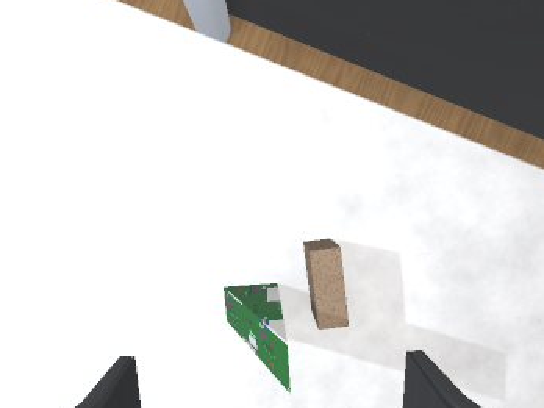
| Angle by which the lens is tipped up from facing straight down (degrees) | 4° |
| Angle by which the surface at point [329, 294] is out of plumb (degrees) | 90° |
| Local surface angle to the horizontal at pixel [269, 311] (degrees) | 90° |
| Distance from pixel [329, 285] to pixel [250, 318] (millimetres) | 84 mm |
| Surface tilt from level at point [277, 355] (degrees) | 70° |
